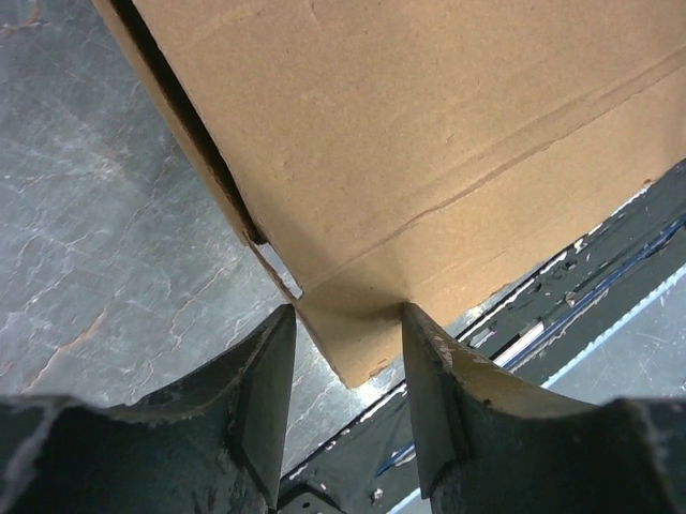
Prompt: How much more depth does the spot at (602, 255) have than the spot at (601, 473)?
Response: 30.0 centimetres.

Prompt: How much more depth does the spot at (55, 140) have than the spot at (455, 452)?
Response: 10.5 centimetres.

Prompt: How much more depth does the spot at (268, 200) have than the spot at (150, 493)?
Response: 6.6 centimetres.

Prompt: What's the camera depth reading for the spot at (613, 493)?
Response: 3.4 centimetres.

